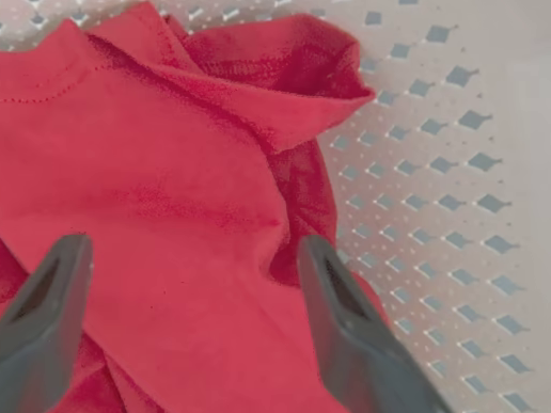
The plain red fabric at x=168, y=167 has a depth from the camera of 176 mm.
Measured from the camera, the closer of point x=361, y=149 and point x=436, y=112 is point x=436, y=112.
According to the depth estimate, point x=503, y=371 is 176 mm from the camera.
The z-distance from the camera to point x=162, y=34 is 176 mm.
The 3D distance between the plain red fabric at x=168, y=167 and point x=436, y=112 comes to 89 mm.
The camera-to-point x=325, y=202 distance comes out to 220 mm.
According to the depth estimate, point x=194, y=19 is 189 mm from the camera.
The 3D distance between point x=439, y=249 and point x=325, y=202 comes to 50 mm.
